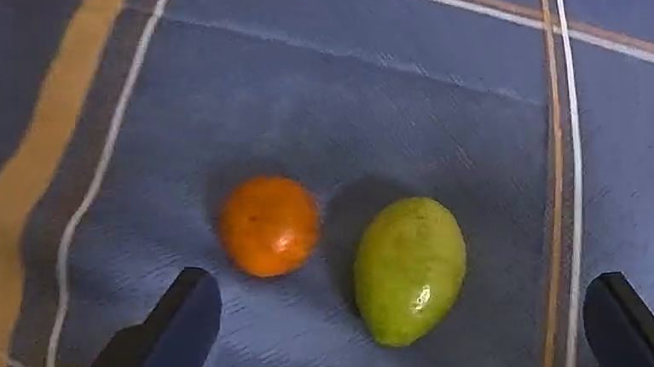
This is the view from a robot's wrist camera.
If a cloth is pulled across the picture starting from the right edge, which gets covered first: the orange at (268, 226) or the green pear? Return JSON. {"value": "the green pear"}
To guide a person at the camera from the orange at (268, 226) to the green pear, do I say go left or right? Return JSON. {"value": "right"}
